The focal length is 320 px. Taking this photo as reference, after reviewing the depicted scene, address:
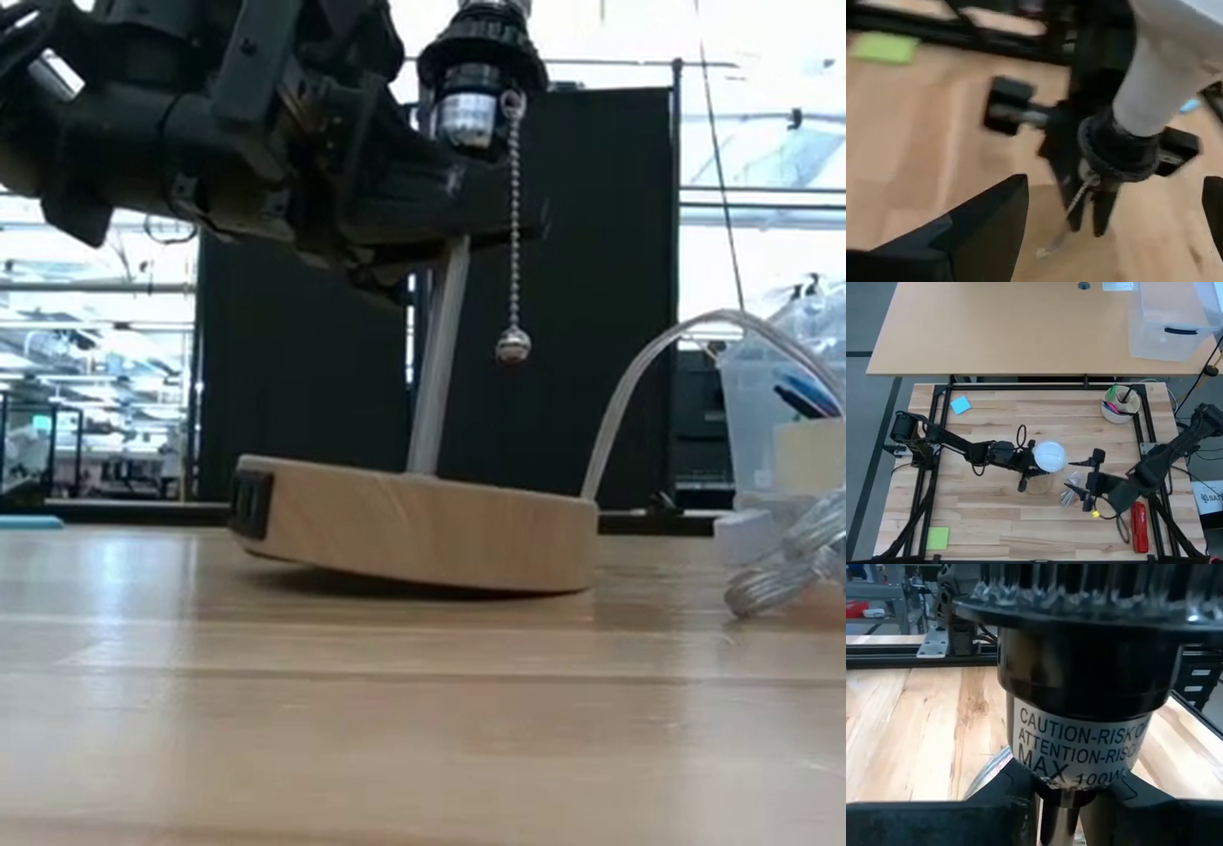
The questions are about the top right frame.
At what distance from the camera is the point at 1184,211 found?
435 mm

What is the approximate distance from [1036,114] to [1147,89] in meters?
0.115

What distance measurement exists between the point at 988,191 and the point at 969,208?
0.039ft

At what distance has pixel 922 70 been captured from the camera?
0.535 m

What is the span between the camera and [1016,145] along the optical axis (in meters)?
0.462

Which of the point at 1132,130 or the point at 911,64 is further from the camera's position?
the point at 911,64

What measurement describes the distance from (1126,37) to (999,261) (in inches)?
7.67

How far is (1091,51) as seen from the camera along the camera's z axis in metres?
0.247

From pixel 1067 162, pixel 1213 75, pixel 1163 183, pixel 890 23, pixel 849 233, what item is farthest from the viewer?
pixel 890 23

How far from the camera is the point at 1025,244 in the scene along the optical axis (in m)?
0.357

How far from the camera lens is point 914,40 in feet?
1.907

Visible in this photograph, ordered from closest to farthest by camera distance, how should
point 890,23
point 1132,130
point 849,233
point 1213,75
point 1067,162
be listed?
point 1213,75 < point 1132,130 < point 1067,162 < point 849,233 < point 890,23

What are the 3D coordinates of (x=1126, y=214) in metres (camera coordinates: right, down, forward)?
(0.121, 0.097, 0.413)

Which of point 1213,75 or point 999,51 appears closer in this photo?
point 1213,75

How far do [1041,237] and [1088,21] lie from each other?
236 millimetres

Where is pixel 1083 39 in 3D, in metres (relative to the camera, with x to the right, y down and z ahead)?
(0.042, -0.087, 0.268)

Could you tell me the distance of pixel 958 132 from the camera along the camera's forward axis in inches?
17.99

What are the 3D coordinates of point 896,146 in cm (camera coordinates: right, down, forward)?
(-16.5, 0.6, 42.1)

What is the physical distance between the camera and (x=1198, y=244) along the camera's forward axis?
40.2cm

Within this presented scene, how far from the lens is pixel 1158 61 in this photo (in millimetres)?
141

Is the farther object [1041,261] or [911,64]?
[911,64]

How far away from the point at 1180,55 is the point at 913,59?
0.500 meters

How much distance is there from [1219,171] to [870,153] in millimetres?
521
